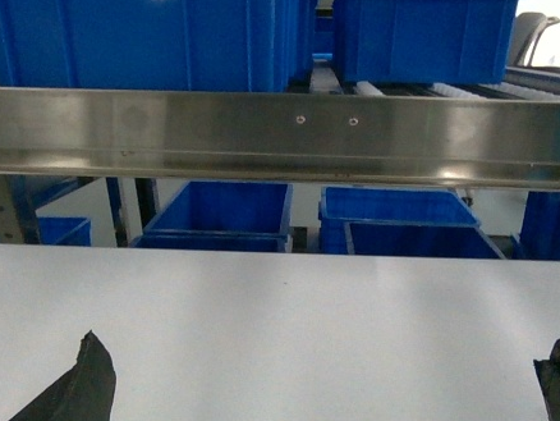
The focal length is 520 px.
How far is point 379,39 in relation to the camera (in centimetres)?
100.2

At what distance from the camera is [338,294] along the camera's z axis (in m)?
0.546

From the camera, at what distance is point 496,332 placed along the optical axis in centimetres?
49.5

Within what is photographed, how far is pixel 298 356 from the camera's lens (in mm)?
461

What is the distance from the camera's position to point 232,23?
552mm

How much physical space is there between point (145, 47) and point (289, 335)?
341mm

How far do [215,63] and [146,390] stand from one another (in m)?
0.344

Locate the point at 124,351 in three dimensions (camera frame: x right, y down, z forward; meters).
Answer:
(-0.143, 0.129, 0.466)

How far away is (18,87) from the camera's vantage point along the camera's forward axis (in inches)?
23.31

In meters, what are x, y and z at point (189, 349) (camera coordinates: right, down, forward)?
(-0.083, 0.129, 0.467)

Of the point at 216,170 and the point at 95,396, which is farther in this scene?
the point at 216,170

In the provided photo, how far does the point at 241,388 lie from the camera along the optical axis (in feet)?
1.397

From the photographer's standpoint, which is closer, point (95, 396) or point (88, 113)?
point (95, 396)

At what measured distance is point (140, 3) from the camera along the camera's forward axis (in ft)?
1.809

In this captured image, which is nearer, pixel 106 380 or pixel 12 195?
pixel 106 380

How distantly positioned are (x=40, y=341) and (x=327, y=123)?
36.5cm

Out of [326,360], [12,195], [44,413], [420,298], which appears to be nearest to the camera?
[44,413]

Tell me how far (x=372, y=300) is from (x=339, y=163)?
6.31 inches

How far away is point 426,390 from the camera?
424mm

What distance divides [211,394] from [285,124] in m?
0.297

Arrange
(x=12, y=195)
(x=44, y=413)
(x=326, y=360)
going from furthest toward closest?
(x=12, y=195), (x=326, y=360), (x=44, y=413)

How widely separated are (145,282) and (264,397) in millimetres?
213

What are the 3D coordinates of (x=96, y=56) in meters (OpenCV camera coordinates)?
(-0.200, -0.167, 0.577)
